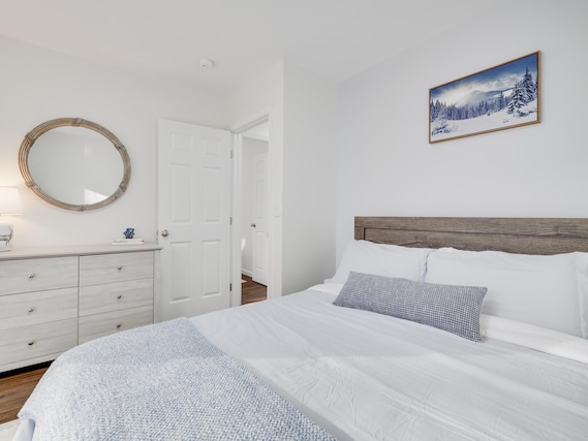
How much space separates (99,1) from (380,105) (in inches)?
85.9

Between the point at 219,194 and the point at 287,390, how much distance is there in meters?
2.52

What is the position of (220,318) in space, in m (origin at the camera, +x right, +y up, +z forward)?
(-0.39, -0.52, 1.48)

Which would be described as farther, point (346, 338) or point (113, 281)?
point (113, 281)

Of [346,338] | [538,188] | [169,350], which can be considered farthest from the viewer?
[538,188]

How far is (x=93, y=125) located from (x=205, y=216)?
1.29 meters

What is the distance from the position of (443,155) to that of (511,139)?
40 centimetres

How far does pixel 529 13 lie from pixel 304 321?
2.23m

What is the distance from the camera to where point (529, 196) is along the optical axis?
5.78 feet

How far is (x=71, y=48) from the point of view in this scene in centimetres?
227

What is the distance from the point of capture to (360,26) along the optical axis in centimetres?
206

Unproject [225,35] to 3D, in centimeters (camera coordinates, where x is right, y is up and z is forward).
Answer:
(-52, 140, 213)

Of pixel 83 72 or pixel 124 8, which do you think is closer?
pixel 124 8

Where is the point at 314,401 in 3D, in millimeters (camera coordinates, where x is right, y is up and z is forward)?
(59, -543, 856)

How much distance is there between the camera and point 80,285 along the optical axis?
2.07 m

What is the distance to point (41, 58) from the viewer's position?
2255mm

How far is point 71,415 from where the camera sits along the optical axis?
0.73 metres

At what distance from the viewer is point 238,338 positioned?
127 cm

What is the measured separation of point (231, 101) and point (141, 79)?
95cm

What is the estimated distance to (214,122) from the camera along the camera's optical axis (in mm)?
3220

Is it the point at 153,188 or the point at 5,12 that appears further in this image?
the point at 153,188

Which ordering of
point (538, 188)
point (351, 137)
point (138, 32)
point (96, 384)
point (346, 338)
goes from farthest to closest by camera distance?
point (351, 137) > point (138, 32) > point (538, 188) > point (346, 338) > point (96, 384)

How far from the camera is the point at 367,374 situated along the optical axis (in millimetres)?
1001
